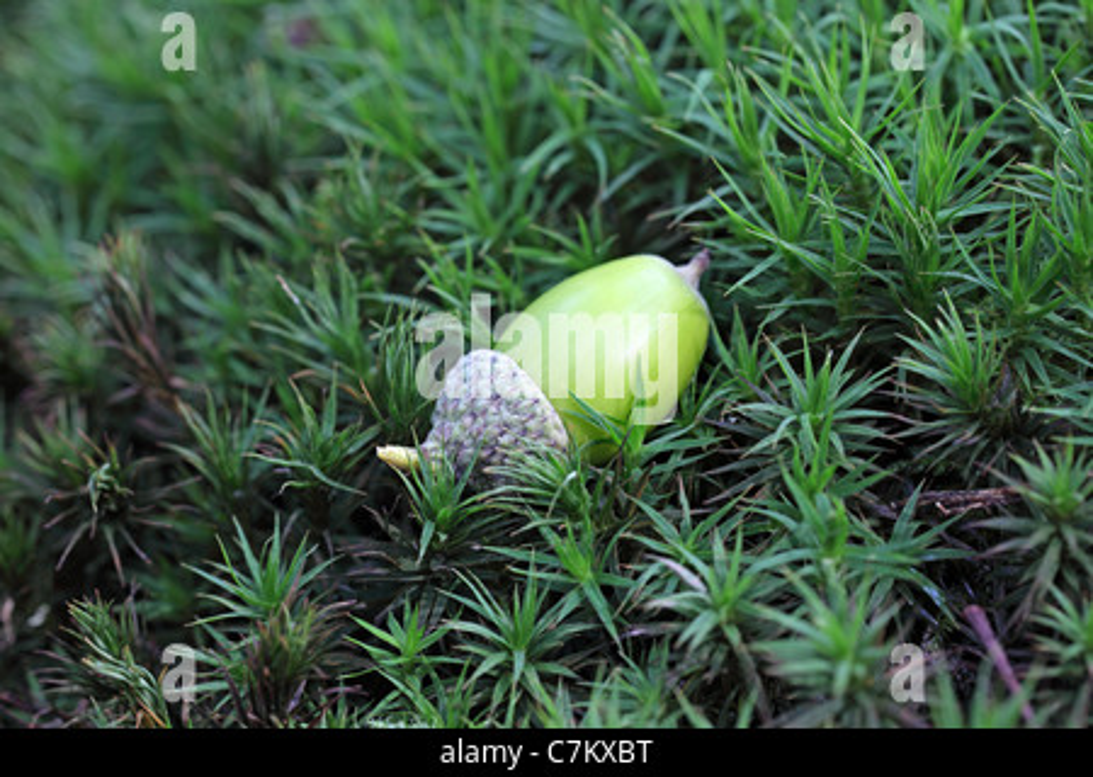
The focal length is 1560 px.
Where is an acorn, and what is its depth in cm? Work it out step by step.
Position in the image: (572, 367)
Edges: (397, 467), (708, 265)
Span in the image = sqrt((708 - 397)^2 + (467 - 265)^2) = 371 px
True span ≈ 3.6 cm
Distance from the camera = focal length * true span / span in the image = 1560 * 3.6 / 371 = 15.1 cm
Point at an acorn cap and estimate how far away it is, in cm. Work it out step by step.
Position in the image: (484, 418)
Edges: (380, 457), (545, 396)
Span in the image = sqrt((545 - 380)^2 + (457 - 396)^2) = 176 px
True span ≈ 1.7 cm
Distance from the camera = focal length * true span / span in the image = 1560 * 1.7 / 176 = 15.1 cm
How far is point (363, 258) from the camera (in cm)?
17.6
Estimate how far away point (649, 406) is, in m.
0.150
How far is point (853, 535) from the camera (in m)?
0.142
